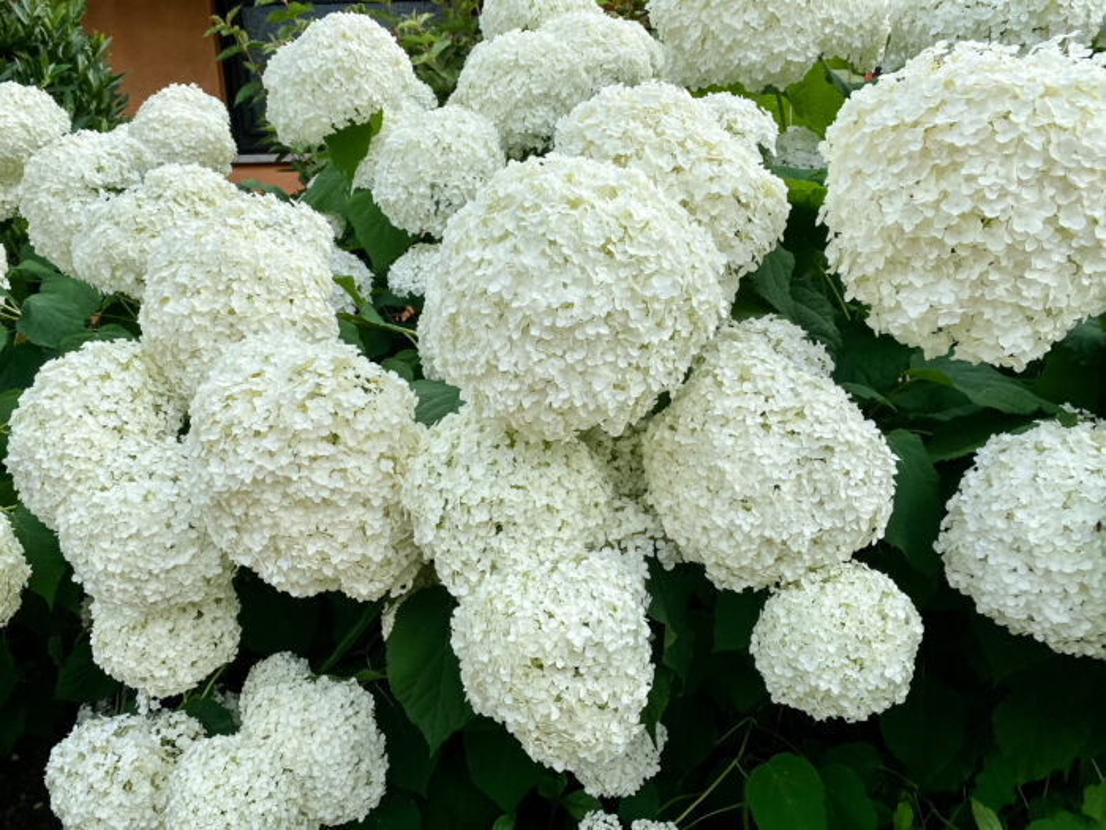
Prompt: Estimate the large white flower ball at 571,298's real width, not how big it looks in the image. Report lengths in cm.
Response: Probably around 21.2 cm.

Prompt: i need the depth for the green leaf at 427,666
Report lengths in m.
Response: Maybe 1.018 m.

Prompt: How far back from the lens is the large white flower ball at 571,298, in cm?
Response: Approximately 85.0 cm.

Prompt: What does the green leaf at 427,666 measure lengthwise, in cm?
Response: 12.4 cm, roughly.

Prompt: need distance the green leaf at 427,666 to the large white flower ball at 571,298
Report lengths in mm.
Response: approx 344 mm

